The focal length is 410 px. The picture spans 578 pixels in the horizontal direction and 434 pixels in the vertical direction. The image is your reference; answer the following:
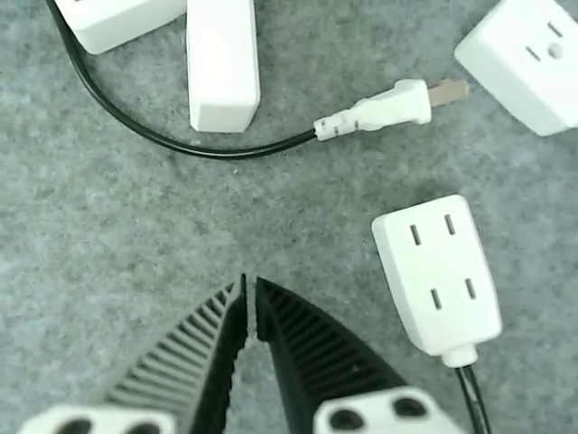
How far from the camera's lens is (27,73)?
0.546 feet

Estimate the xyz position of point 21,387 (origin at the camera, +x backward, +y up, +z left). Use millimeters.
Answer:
(-164, -69, 104)

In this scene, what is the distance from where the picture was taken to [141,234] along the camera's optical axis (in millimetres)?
167

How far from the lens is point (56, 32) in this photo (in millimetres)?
167

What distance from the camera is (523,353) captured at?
177mm

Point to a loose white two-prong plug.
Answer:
(384, 108)

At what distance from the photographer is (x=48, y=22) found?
16.8 cm

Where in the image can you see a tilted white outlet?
[528,59]

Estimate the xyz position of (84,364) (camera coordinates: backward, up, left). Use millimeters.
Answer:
(-165, -60, 79)

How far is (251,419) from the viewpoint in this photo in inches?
6.43

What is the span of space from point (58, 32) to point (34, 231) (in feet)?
0.263

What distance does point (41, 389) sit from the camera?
6.46 inches

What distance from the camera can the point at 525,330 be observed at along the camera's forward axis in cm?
17.7

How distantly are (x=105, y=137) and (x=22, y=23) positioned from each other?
0.057 metres
